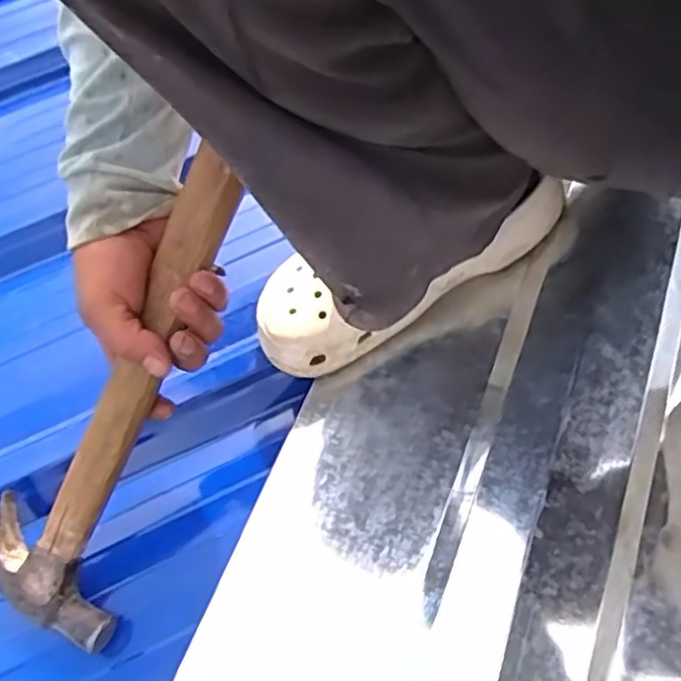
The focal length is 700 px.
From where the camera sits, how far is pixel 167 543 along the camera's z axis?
0.52m

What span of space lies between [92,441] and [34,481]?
0.375ft

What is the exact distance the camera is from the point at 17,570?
47.1cm

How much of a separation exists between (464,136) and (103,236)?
23.6cm

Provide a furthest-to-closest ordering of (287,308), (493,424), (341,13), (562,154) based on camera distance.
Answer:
(287,308) → (493,424) → (562,154) → (341,13)

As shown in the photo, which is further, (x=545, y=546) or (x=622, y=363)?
(x=622, y=363)

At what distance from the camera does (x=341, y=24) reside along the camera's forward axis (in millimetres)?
284

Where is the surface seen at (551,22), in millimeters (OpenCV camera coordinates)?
(90, -134, 299)

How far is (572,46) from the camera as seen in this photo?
309 millimetres

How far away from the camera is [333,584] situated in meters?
0.46

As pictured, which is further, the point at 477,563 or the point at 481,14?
the point at 477,563

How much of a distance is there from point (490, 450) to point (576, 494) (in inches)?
2.46

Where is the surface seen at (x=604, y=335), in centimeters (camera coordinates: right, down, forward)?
(19.2, -0.3, 50.1)

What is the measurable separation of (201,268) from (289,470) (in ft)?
0.52

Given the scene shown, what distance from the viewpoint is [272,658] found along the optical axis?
433mm

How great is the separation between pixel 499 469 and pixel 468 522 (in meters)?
0.04

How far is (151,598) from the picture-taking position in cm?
50.1

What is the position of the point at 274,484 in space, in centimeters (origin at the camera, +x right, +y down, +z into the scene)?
(-4.7, 10.4, 49.9)

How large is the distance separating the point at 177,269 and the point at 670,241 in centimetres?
37.5

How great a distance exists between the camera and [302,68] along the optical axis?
0.972 ft

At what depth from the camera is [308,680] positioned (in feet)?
1.39

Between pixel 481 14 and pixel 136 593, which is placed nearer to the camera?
pixel 481 14

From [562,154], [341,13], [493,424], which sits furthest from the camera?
[493,424]
